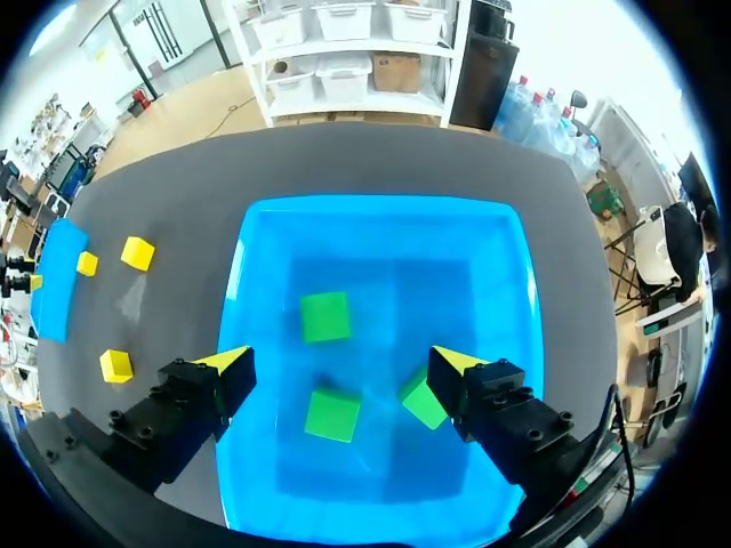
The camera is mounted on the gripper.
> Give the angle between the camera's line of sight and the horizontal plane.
71°
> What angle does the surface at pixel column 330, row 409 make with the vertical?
87°
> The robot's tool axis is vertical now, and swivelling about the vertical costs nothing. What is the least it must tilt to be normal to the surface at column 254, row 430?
86°
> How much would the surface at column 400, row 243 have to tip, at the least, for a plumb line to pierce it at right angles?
89°
